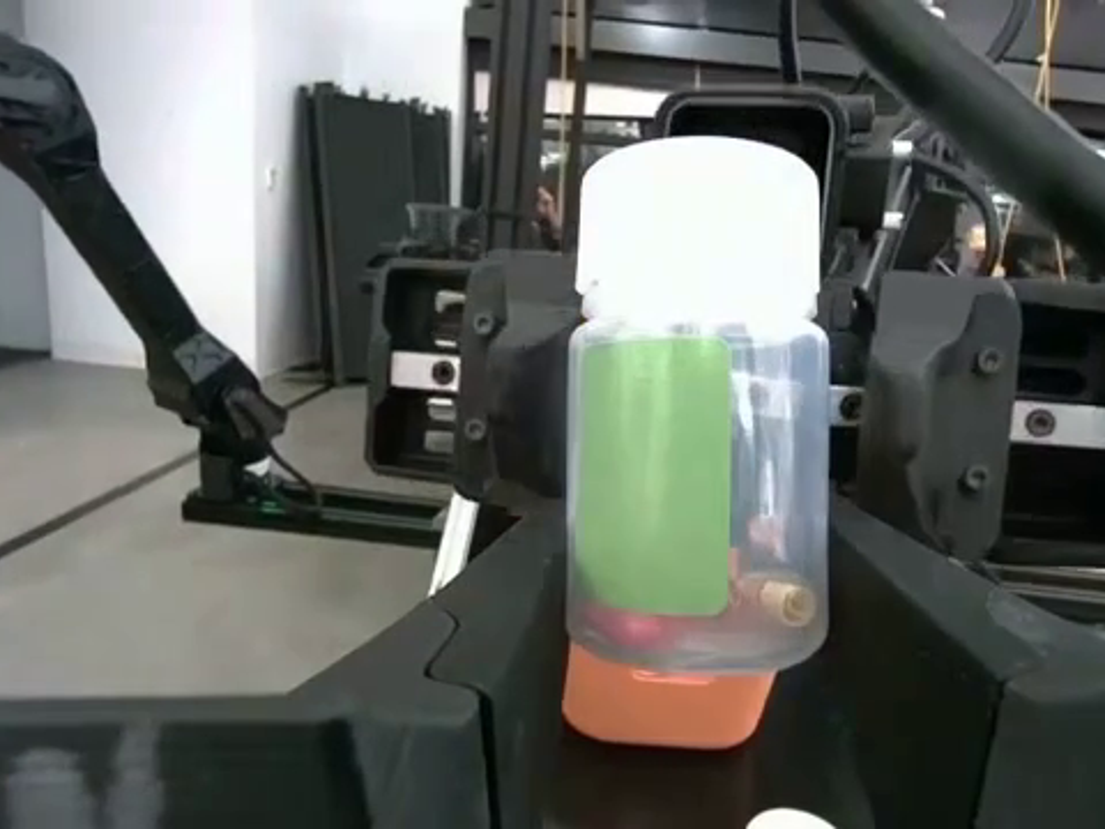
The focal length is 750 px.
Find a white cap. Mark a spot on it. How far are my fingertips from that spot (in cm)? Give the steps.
Where the fingertips would meet: pixel (700, 542), depth ≈ 10.9 cm
White cap: pixel (698, 208), depth ≈ 9.0 cm
Ahead = object depth - fingertip depth = 9.0 - 10.9 = -1.9 cm
Right of the fingertips ≈ -0.2 cm
Down from the fingertips ≈ -4.3 cm
Distance = sqrt(ahead^2 + right^2 + down^2) = sqrt((-1.9)^2 + (-0.2)^2 + (-4.3)^2) = 4.7 cm
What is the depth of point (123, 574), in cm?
221.7
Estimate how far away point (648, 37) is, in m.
3.673
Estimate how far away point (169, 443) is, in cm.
330.2
